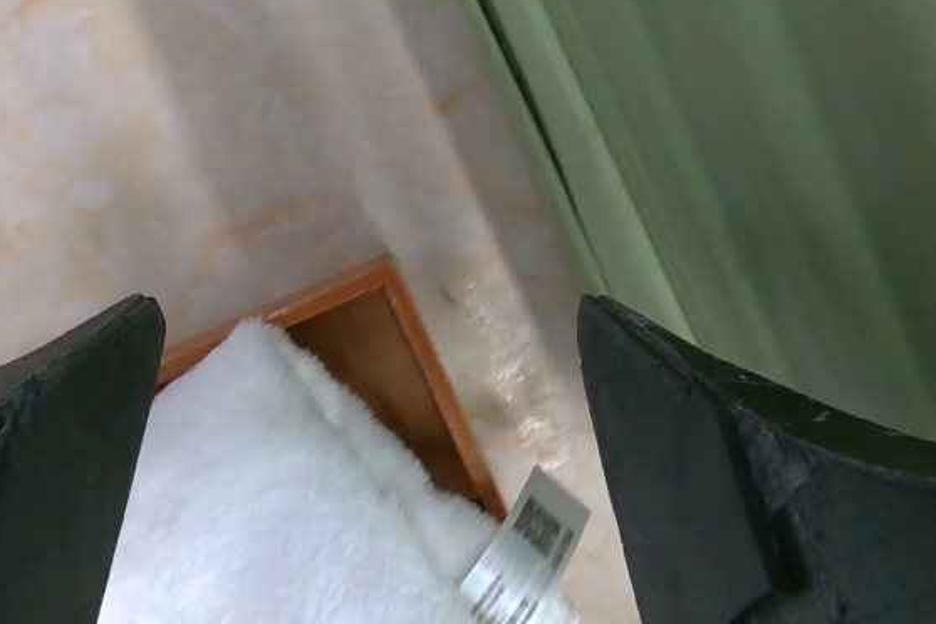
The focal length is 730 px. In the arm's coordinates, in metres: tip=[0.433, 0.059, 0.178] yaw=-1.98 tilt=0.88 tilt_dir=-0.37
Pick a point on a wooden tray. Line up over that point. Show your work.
Wooden tray: at (353, 321)
Spot straight below the gripper: (382, 279)
Gap right in the picture ~ -0.014 m
Gap up in the picture ~ -0.020 m
Picture right, in the arm's axes = (cos(yaw), sin(yaw)) = (cos(-1.98), sin(-1.98)) = (-0.398, -0.917)
Picture up, in the arm's axes = (-sin(yaw), cos(yaw)) = (0.917, -0.398)
Move = gap right * picture right + gap up * picture up = -0.014 * (-0.398, -0.917) + (-0.020) * (0.917, -0.398) = (-0.013, 0.021) m
New position = tip + move = (0.433, 0.059) + (-0.013, 0.021) = (0.420, 0.080) m
Length of the move = sqrt((-0.013)**2 + 0.021**2) = 0.025 m
Already lined up (within 0.02 m)? 0.025 >= 0.02, so no
